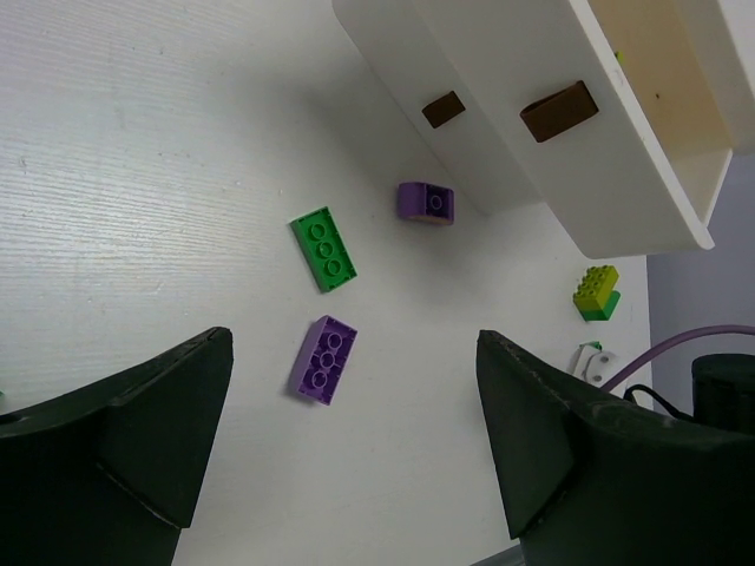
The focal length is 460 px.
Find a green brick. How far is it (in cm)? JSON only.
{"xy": [315, 230], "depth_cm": 37.7}
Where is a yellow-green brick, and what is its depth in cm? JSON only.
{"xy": [598, 282], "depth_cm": 58.5}
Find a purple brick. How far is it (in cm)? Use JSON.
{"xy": [323, 354], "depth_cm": 35.9}
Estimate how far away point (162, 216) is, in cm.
31.8
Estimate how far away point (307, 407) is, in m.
0.37
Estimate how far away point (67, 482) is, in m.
0.07
